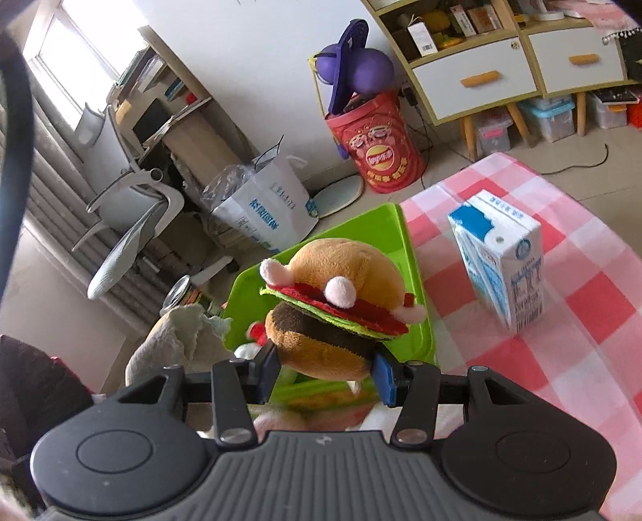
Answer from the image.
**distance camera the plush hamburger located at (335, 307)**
10.8 centimeters

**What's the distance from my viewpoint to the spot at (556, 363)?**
17.6 centimeters

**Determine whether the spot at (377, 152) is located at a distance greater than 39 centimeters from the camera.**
Yes

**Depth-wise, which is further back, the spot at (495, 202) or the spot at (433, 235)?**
The spot at (433, 235)

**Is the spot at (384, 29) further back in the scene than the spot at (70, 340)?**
No

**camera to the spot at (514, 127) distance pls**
78.8 centimeters

